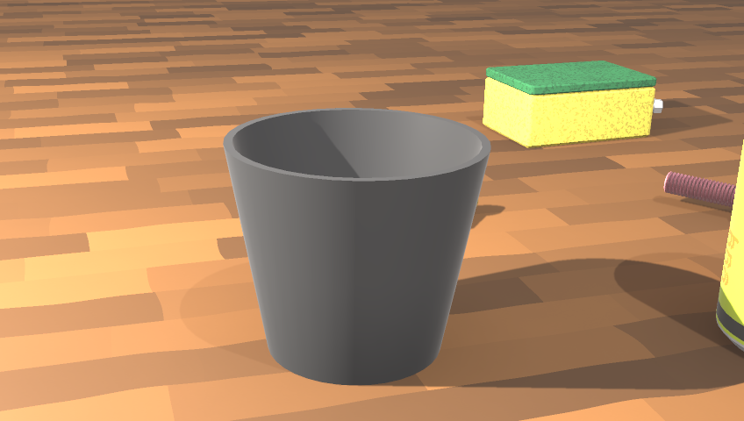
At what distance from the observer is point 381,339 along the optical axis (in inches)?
12.23

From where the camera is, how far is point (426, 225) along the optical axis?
11.60 inches

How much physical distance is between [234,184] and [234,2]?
0.949 metres

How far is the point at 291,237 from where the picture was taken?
29.5 cm

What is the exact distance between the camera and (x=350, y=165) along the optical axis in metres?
0.366

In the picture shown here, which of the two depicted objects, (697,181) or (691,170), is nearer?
(697,181)

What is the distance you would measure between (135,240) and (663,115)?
1.368ft

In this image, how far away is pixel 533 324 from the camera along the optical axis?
0.364 meters

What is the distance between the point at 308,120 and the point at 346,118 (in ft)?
0.050

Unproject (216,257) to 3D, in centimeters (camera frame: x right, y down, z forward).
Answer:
(-7.0, 2.1, 42.1)

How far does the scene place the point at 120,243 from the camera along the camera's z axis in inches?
17.08

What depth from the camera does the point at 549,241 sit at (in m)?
0.447

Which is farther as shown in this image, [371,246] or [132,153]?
[132,153]

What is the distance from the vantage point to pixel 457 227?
1.006ft

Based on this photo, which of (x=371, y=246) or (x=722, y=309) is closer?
(x=371, y=246)

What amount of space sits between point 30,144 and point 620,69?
0.388m

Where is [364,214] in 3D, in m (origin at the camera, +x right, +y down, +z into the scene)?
(-0.002, 0.001, 0.285)
